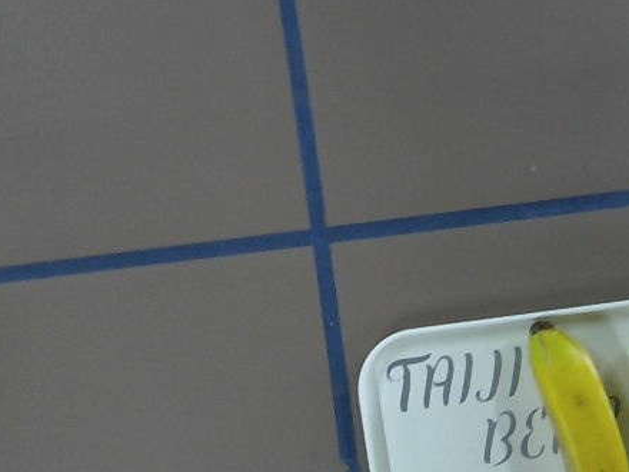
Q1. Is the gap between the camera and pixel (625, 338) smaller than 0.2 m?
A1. nope

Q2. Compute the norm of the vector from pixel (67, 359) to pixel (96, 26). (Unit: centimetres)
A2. Just about 19.8 cm.

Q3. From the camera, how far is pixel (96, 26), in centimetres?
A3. Roughly 40.5 cm from the viewpoint.

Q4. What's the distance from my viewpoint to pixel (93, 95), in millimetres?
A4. 404 mm, roughly.

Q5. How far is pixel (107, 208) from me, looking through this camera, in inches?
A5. It's about 15.8 in away.

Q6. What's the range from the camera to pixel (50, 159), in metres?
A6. Looks like 0.404 m.

